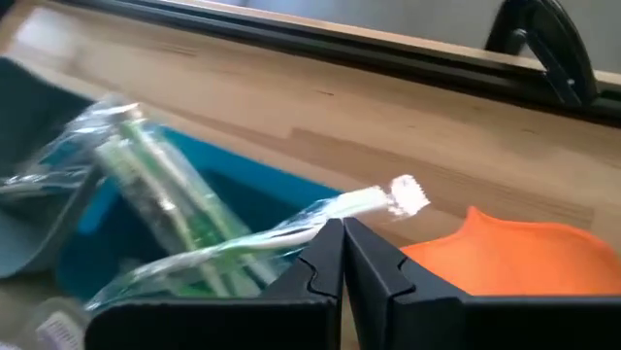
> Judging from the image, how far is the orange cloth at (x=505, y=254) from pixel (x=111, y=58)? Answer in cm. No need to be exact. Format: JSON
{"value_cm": 44}
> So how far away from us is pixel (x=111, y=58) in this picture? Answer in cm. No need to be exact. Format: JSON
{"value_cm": 37}
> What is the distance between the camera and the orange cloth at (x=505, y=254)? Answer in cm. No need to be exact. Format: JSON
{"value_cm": 18}
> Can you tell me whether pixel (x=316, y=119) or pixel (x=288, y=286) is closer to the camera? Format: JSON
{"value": "pixel (x=288, y=286)"}
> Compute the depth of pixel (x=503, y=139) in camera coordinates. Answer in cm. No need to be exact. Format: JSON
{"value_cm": 23}
